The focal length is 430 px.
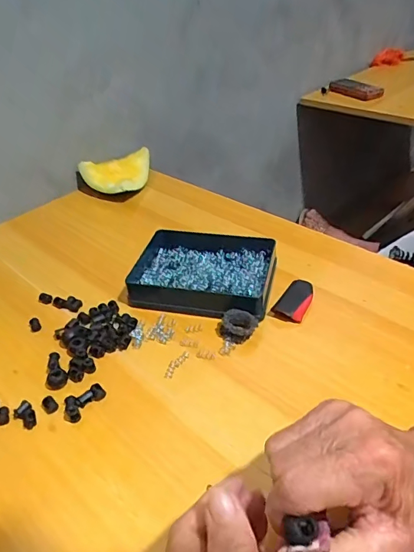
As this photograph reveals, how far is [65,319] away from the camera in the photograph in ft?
1.48

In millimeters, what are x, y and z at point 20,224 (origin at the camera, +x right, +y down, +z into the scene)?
(-267, -74, 622)

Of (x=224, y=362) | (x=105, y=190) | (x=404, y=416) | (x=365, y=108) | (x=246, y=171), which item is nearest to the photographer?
(x=404, y=416)

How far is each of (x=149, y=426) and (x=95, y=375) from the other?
7.5 cm

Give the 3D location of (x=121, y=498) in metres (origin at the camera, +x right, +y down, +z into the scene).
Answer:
(-0.060, 0.156, 0.306)

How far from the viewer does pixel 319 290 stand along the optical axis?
18.41 inches

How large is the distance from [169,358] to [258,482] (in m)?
0.14

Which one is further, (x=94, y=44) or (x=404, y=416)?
(x=94, y=44)

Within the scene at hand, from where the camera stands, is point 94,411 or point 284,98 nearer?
point 94,411

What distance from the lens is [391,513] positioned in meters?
0.22

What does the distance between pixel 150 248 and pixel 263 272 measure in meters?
0.14

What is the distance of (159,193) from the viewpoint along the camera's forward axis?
0.67 m

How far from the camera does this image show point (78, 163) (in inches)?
26.80

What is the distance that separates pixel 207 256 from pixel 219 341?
0.419 ft

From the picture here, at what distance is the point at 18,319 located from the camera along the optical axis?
0.46 meters

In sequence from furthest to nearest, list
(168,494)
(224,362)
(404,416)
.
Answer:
(224,362), (404,416), (168,494)

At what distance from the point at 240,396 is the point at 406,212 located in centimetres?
113.2

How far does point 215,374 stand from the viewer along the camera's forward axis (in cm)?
38.7

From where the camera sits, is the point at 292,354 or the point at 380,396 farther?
the point at 292,354

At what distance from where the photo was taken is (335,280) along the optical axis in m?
0.48

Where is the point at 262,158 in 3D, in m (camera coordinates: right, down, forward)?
(0.145, -0.305, 1.132)

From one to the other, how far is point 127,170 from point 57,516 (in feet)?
1.62

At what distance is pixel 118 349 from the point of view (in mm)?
416
